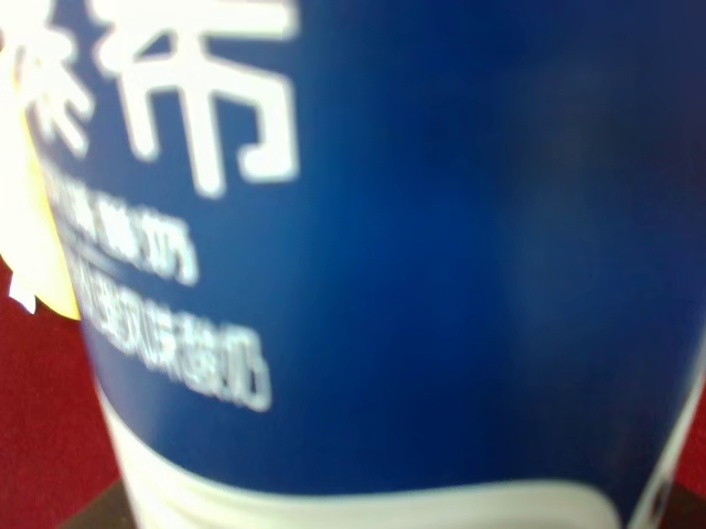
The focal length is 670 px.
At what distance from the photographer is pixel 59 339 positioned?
42.5cm

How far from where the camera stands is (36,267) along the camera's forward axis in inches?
15.04

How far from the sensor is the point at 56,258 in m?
0.381

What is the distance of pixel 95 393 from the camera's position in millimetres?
416

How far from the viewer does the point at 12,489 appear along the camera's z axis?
17.20 inches

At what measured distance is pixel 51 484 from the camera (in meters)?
0.427

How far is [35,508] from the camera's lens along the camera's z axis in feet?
1.413

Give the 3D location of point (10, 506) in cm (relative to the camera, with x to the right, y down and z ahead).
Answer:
(-22.3, 15.5, 43.7)

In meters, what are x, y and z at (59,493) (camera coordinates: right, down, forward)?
(-0.186, 0.142, 0.425)

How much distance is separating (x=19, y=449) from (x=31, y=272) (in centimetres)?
12.9

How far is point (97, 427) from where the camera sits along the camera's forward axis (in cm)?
41.5

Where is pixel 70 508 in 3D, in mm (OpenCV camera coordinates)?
(-178, 151, 422)

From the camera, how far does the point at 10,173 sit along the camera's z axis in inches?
15.53
